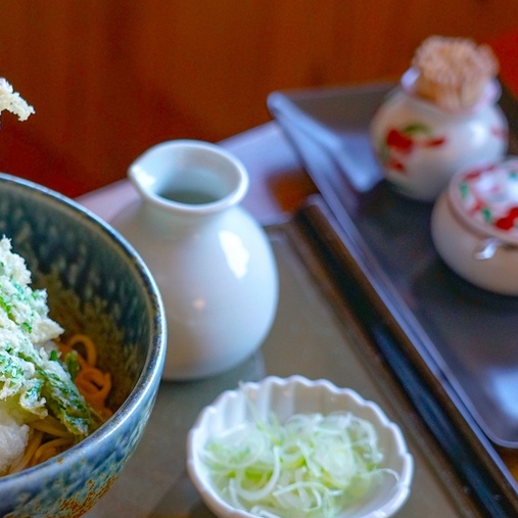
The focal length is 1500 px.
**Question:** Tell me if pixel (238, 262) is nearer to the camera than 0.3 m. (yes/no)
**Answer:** No.

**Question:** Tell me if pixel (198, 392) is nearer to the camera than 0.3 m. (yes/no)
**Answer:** No.

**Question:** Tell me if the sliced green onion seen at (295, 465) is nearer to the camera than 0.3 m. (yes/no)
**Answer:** No.

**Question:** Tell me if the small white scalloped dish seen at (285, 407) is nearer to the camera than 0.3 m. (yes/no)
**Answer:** No.

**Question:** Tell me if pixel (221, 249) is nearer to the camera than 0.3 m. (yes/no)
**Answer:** No.

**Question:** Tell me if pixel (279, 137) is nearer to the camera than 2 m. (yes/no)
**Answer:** Yes.

